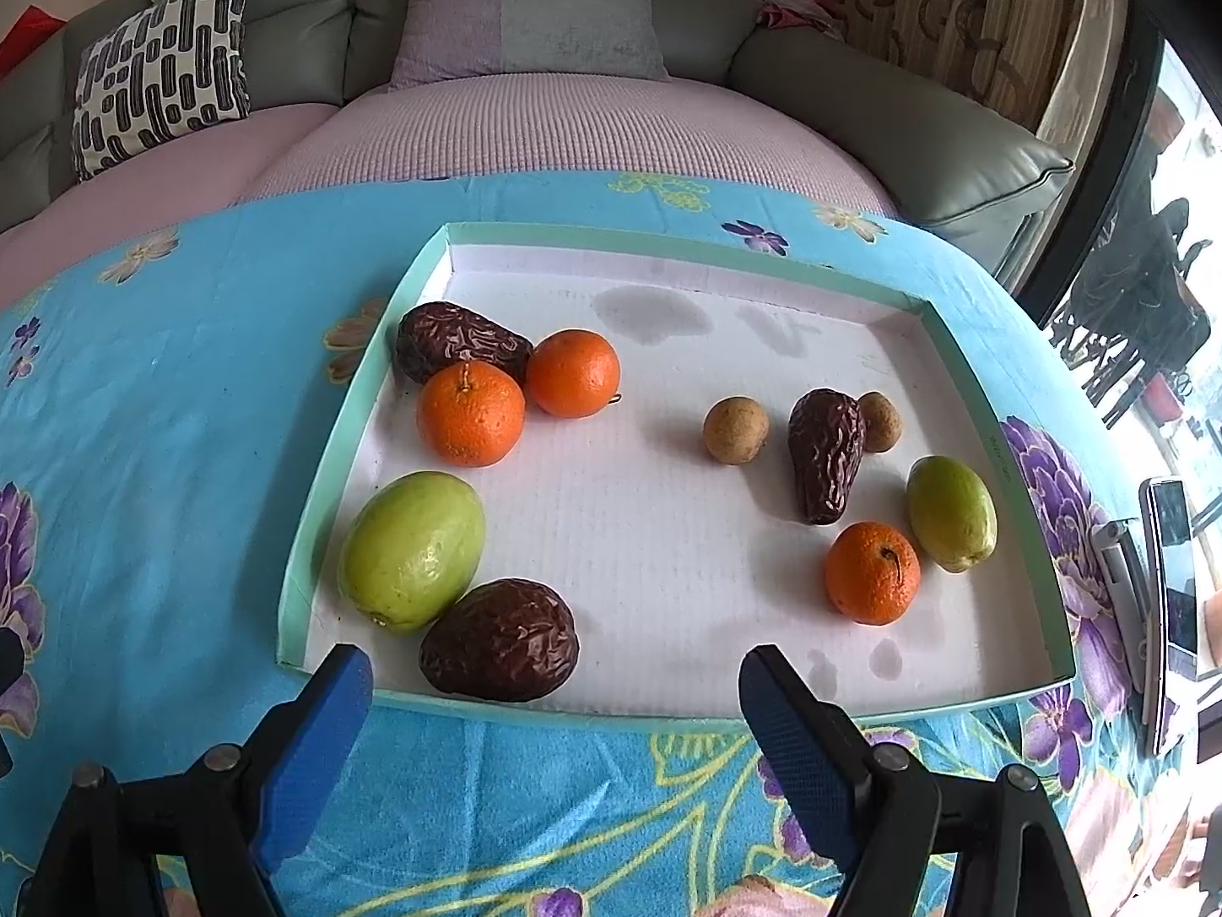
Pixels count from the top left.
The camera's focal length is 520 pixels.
Q1. If you cut the photo vertically between the small brown fruit at pixel [734, 424] and the large green fruit at pixel [416, 542], would the large green fruit at pixel [416, 542] be on the left-hand piece?
A1. Yes.

Q2. To move the large green fruit at pixel [416, 542] farther from the frame's centre, would a right or left pan of the camera help?
A2. Right.

